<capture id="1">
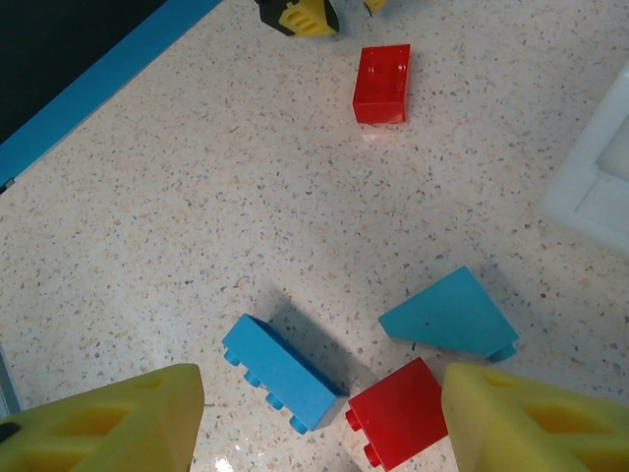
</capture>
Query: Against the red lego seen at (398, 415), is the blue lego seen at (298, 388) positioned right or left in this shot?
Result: left
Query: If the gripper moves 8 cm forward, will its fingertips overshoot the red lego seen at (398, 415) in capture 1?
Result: Yes.
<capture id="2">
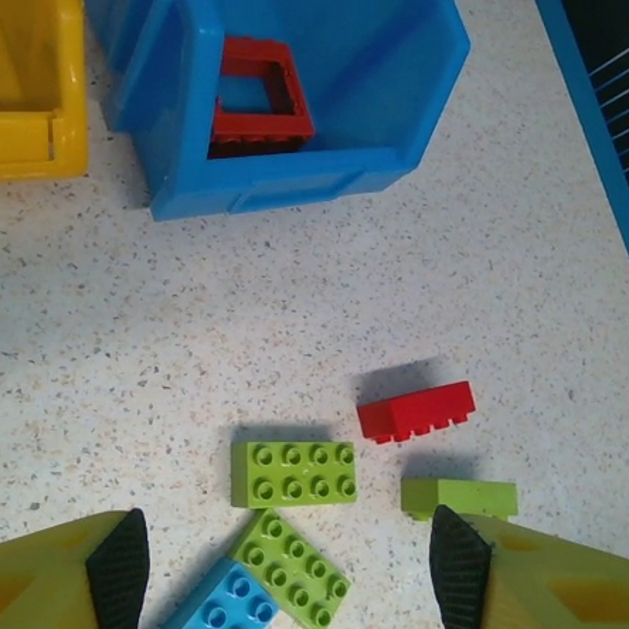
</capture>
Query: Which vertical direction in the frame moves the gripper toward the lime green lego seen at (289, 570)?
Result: down
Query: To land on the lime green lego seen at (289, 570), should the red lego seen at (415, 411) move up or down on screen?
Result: down
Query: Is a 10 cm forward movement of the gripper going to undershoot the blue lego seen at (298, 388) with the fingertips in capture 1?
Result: No.
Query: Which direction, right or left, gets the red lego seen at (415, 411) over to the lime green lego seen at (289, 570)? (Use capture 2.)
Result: left
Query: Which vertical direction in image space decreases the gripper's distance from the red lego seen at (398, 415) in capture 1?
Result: down
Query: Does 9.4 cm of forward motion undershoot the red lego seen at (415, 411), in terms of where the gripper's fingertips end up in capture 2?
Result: Yes.
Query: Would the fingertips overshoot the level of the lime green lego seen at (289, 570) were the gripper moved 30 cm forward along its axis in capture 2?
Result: Yes.
